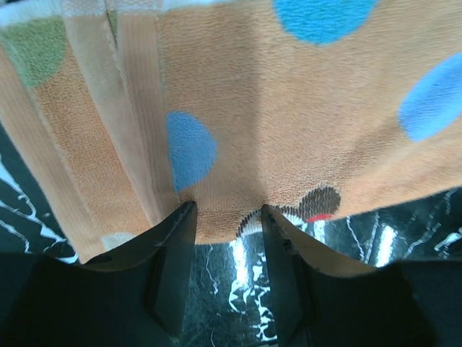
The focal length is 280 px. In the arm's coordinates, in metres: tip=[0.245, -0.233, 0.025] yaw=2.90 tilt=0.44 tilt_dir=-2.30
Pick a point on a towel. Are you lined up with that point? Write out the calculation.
Towel: pixel (315, 108)
Spot straight below the gripper: (225, 205)
Gap right in the image ≈ 0.041 m
Gap up in the image ≈ 0.053 m
Image right, in the arm's axes = (cos(yaw), sin(yaw)) = (cos(2.90), sin(2.90)) = (-0.971, 0.239)
Image up, in the arm's axes = (-sin(yaw), cos(yaw)) = (-0.239, -0.971)
Move = gap right * image right + gap up * image up = 0.041 * (-0.971, 0.239) + 0.053 * (-0.239, -0.971) = (-0.052, -0.042) m
New position = tip + move = (0.245, -0.233) + (-0.052, -0.042) = (0.193, -0.275) m
Distance to move = sqrt((-0.052)^2 + (-0.042)^2) = 0.067 m
Lined up (within 0.02 m)? 0.067 >= 0.02, so no
